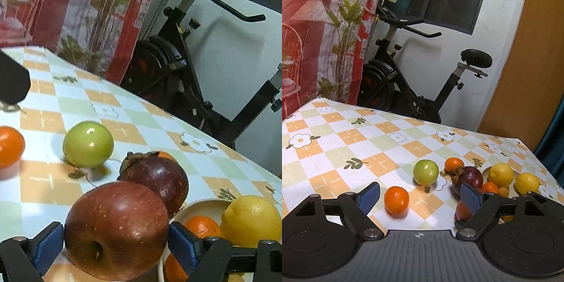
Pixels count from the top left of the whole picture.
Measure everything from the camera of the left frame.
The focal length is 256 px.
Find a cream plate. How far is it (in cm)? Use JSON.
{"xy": [198, 207], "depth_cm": 22.1}
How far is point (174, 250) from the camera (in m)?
0.12
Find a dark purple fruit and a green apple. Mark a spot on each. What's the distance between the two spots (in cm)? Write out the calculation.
Dark purple fruit: at (159, 178), depth ≈ 18.9 cm
Green apple: at (87, 144), depth ≈ 22.9 cm
Offset across the image ≈ 6.4 cm
Depth offset = 22.9 − 18.9 = 4.0 cm
Straight-line distance = √(offset across the image² + depth offset²) = √(6.4² + 4.0²) = 7.5 cm
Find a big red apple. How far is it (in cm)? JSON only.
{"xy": [118, 231], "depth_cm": 11.6}
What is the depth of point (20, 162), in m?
0.23
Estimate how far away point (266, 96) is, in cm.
80.9
